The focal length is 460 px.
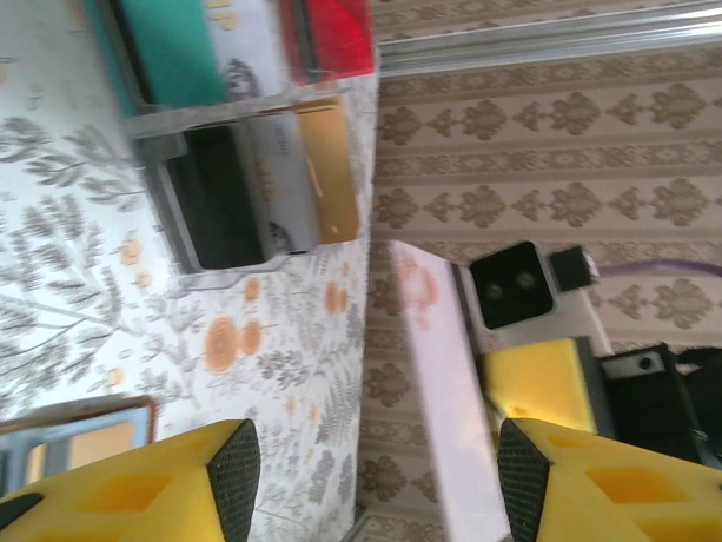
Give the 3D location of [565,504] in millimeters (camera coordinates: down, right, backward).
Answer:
(33, 29, -63)

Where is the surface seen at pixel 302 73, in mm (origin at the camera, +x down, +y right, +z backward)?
(-121, -36, -281)

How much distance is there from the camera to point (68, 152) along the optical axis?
21.7 centimetres

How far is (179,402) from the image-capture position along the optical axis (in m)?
0.294

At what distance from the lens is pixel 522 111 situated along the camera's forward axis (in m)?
0.709

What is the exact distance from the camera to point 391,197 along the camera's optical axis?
0.755m

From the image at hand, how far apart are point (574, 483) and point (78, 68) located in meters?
0.261

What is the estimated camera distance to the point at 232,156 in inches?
10.07

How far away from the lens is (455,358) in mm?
140

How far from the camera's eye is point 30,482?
0.189m

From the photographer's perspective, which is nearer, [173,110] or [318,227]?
[173,110]

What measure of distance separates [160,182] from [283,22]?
11.6cm

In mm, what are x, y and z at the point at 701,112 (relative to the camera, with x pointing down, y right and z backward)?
(-224, 481, -632)

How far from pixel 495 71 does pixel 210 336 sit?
0.636 meters

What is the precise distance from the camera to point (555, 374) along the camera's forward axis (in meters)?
0.155

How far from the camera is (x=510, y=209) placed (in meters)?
0.694

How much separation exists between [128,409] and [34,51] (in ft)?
0.576

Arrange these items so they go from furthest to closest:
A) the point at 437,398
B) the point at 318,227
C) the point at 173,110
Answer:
the point at 318,227
the point at 173,110
the point at 437,398

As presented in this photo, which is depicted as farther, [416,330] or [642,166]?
[642,166]

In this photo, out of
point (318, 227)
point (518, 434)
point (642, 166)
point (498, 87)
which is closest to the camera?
point (518, 434)

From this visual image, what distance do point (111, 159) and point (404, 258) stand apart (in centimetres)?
18.7

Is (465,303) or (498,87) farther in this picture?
(498,87)

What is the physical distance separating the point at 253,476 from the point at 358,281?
0.546m
